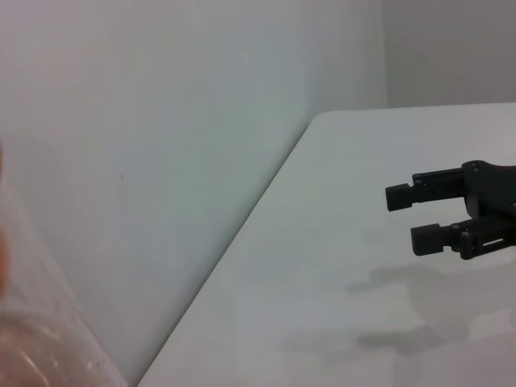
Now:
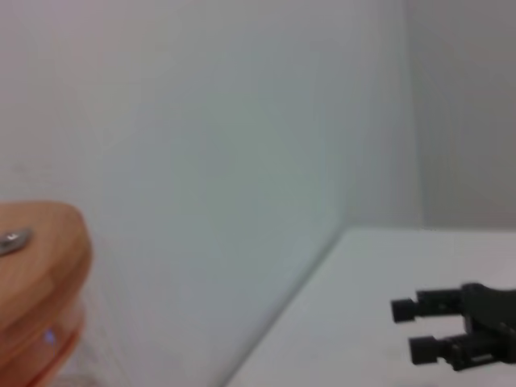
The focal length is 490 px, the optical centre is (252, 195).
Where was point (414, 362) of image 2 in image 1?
[417, 253]
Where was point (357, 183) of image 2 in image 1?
[332, 60]
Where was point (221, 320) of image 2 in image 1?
[197, 220]
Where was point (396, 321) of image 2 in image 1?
[390, 209]
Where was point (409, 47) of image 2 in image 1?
out of view
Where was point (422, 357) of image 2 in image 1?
[426, 247]
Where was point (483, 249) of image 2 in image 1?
[468, 123]
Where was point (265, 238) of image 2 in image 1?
[238, 128]
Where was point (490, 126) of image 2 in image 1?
out of view
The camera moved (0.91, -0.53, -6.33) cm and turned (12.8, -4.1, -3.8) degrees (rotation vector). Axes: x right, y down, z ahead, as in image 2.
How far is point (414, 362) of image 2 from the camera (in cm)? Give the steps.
In image 1: (417, 253)
Lens distortion: small
Corrected for the turn = (417, 253) rotated by (-12.8, 4.1, 3.8) degrees = (460, 386)
Parallax in x = 460 − 414 = 46 px
Pixels from centre = 460 − 252 = 208 px
Depth = (focal length × move right − pixels from centre × move ahead) / parallax = (490 × 0.91 − 208 × (-6.33)) / 46 = (445.9 − (-1316.64)) / 46 = 1762.54 / 46 = 38.3 cm
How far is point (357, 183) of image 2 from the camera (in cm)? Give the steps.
In image 1: (332, 60)
Lens distortion: small
Corrected for the turn = (332, 60) rotated by (-12.8, 4.1, 3.8) degrees = (370, 178)
Parallax in x = 370 − 357 = 13 px
Pixels from centre = 370 − 252 = 118 px
Depth = (focal length × move right − pixels from centre × move ahead) / parallax = (490 × 0.91 − 118 × (-6.33)) / 13 = (445.9 − (-746.94)) / 13 = 1192.84 / 13 = 91.8 cm
